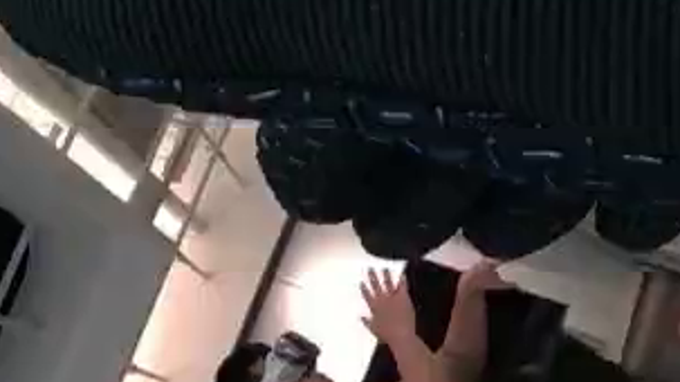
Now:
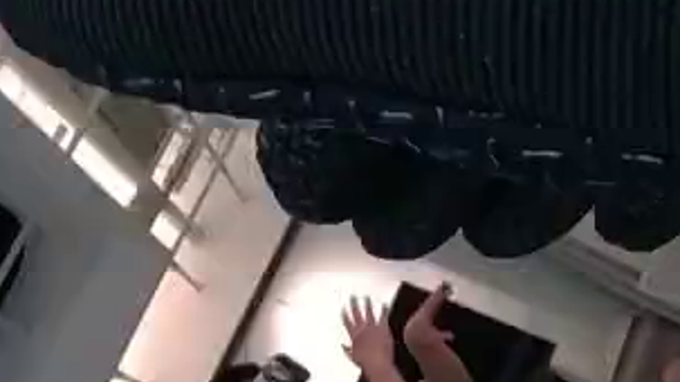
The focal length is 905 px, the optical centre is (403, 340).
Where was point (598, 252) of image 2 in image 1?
hidden
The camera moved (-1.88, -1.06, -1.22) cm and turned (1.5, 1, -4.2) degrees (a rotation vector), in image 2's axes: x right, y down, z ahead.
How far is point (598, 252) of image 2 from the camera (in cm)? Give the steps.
Match in image 1: hidden, so can't triangulate
Depth by eye: about 433.3 cm
